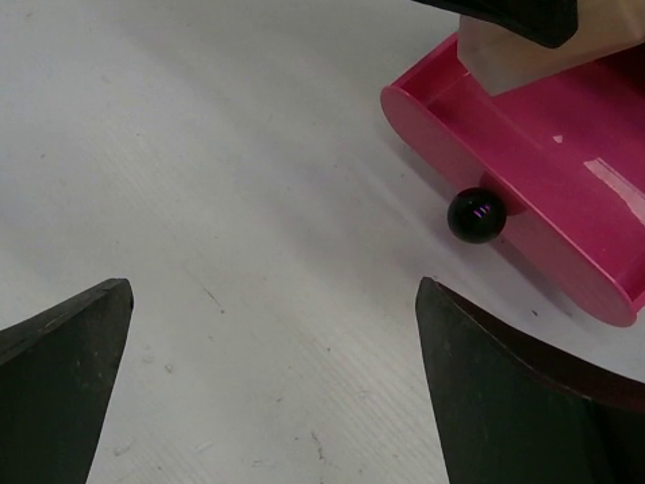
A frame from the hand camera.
What's the camera's distance to the table near (133, 106)? No need to be exact. Write numbers in words.
Forty centimetres.
What's the camera's distance to point (503, 85)? No need to be exact. Write numbers in words.
Twenty-four centimetres.
What's the camera's distance to point (35, 442)? No need to be exact. Write numbers in words.
Ten centimetres.
What's the camera's distance to point (53, 477)? No need to be exact. Write numbers in words.
Ten centimetres.
What's the camera's distance to point (188, 137)? No need to be exact. Write numbers in words.
Thirty-nine centimetres.
What's the camera's distance to point (296, 100)? No need to be exact. Write numbers in words.
Forty centimetres.
From where this photo was taken, how far away is point (185, 267)? No need to be exact. Write numbers in words.
Thirty-five centimetres.
